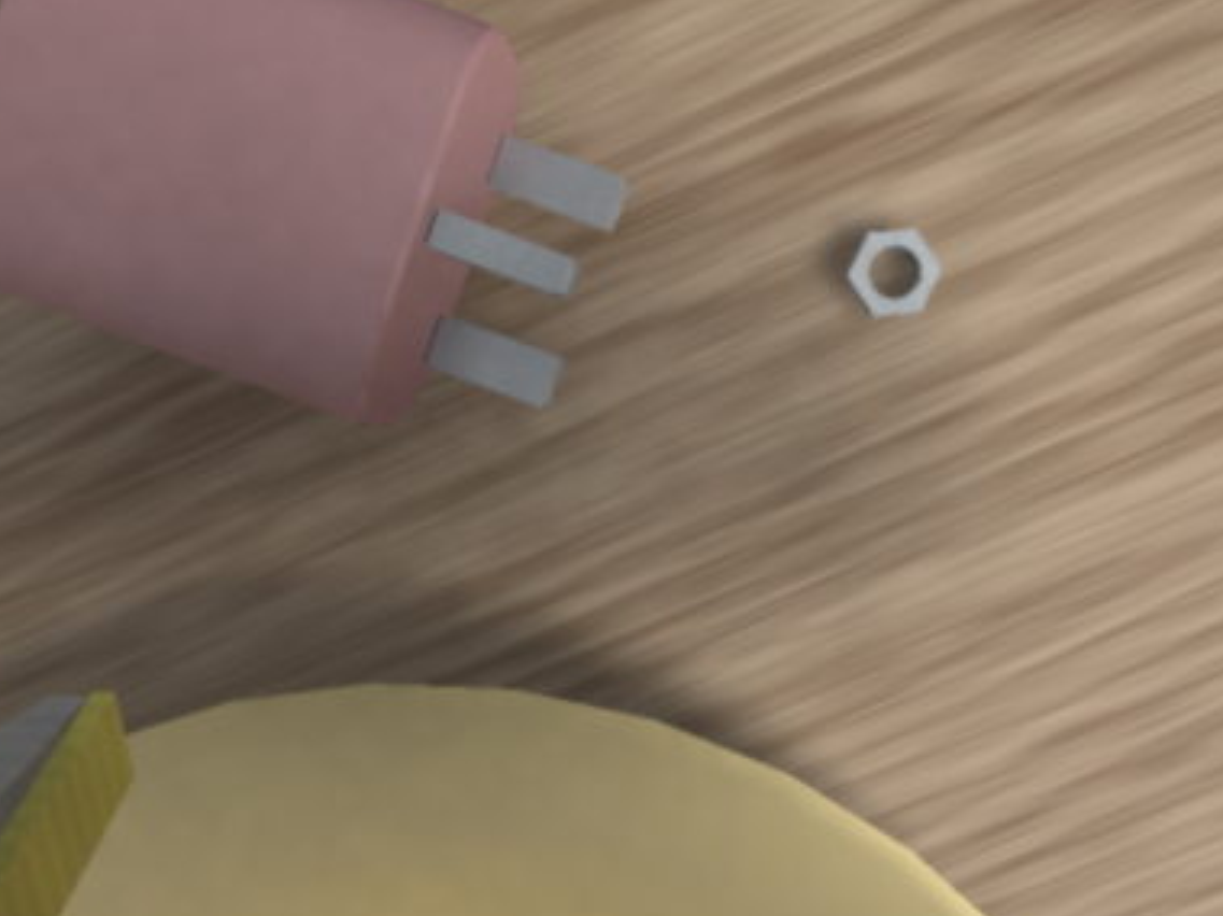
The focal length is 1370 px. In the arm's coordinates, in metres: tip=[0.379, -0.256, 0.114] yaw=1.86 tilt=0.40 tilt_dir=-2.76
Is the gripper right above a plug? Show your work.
Plug: pixel (253, 159)
Going straight down, the gripper lands at: (750, 626)
Error right in the image ~ -0.050 m
Error up in the image ~ 0.052 m
Image right, in the arm's axes = (cos(yaw), sin(yaw)) = (cos(1.86), sin(1.86)) = (-0.285, 0.958)
Image up, in the arm's axes = (-sin(yaw), cos(yaw)) = (-0.958, -0.285)
Move = error right * image right + error up * image up = -0.050 * (-0.285, 0.958) + 0.052 * (-0.958, -0.285) = (-0.036, -0.063) m
Target = tip + move = (0.379, -0.256) + (-0.036, -0.063) = (0.343, -0.319) m
Length of the move = sqrt((-0.036)**2 + (-0.063)**2) = 0.073 m
Lined up (within 0.02 m)? 0.073 >= 0.02, so no
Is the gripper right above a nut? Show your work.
Nut: pixel (921, 266)
Going straight down, the gripper lands at: (750, 626)
Error right in the image ~ 0.020 m
Error up in the image ~ 0.044 m
Image right, in the arm's axes = (cos(yaw), sin(yaw)) = (cos(1.86), sin(1.86)) = (-0.285, 0.958)
Image up, in the arm's axes = (-sin(yaw), cos(yaw)) = (-0.958, -0.285)
Move = error right * image right + error up * image up = 0.020 * (-0.285, 0.958) + 0.044 * (-0.958, -0.285) = (-0.048, 0.007) m
Target = tip + move = (0.379, -0.256) + (-0.048, 0.007) = (0.331, -0.249) m
Length of the move = sqrt((-0.048)**2 + 0.007**2) = 0.049 m
Lined up (within 0.02 m)? 0.049 >= 0.02, so no
